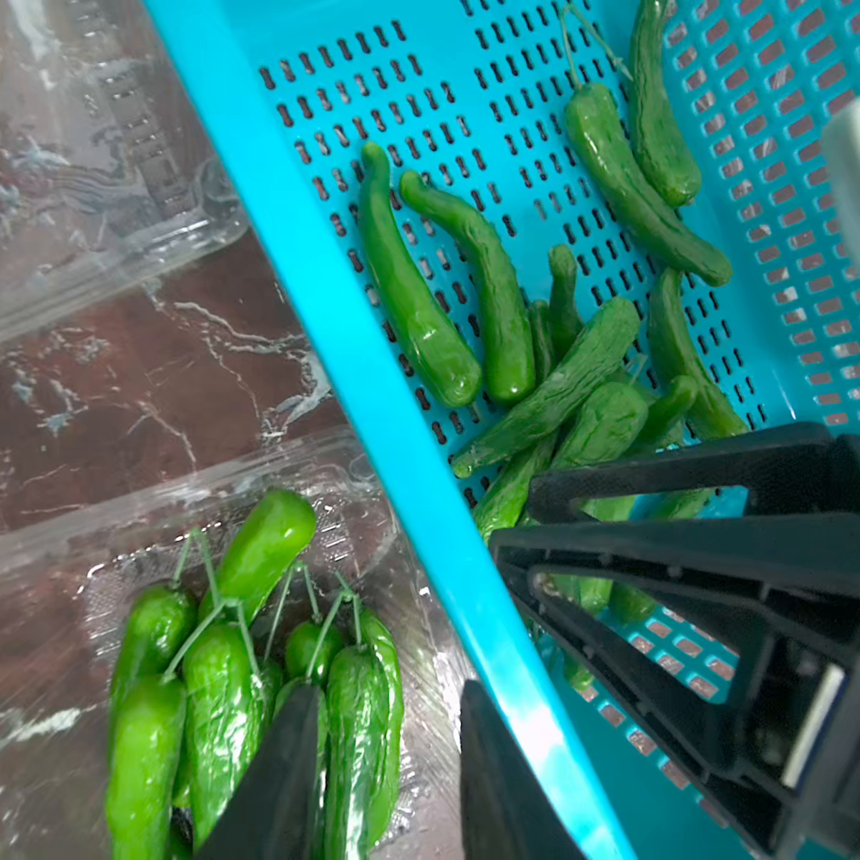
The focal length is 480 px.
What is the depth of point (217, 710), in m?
0.149
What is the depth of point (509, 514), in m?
0.196
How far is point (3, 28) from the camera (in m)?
0.175
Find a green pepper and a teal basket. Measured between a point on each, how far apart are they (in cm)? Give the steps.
Green pepper: at (436, 350), depth ≈ 18.7 cm
Teal basket: at (441, 79), depth ≈ 21.3 cm
Gap in the image plane ≈ 11.6 cm
Depth gap = 21.3 − 18.7 = 2.6 cm
Total distance = √(gap in the image plane² + depth gap²) = √(11.6² + 2.6²) = 11.9 cm
